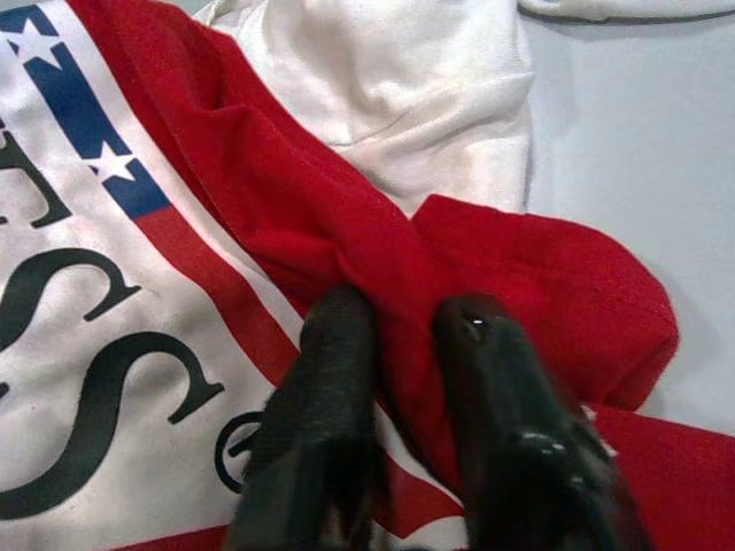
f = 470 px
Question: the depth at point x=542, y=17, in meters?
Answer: 0.159 meters

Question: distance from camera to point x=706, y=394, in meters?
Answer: 0.096 meters

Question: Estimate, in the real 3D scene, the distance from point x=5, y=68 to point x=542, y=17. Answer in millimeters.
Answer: 162 millimeters

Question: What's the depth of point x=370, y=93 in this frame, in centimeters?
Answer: 13.3 centimeters

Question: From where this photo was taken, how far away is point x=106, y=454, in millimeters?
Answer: 89 millimeters

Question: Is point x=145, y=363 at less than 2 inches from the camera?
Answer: no

